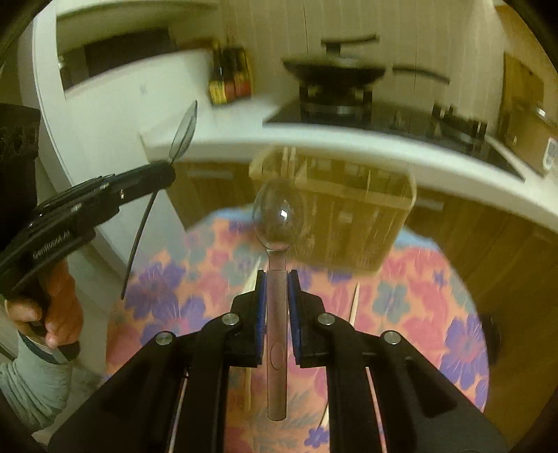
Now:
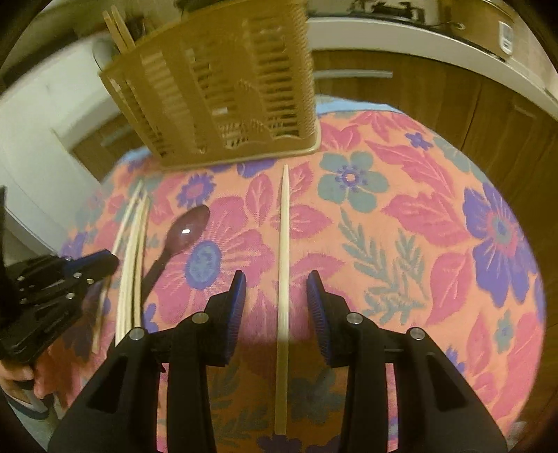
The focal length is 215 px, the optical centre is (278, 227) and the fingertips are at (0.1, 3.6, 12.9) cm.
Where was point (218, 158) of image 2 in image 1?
[316, 262]
